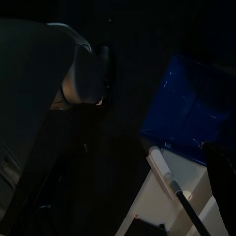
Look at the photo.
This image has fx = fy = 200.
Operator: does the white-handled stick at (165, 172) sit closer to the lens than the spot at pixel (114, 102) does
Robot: yes
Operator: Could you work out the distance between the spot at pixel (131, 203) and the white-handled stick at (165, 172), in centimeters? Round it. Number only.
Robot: 21
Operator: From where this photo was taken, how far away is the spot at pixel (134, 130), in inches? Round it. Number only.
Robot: 24
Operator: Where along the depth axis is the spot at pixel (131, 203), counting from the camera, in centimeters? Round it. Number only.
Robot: 62
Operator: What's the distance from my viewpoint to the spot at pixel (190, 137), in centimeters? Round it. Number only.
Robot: 56
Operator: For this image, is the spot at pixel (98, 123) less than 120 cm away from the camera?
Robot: yes
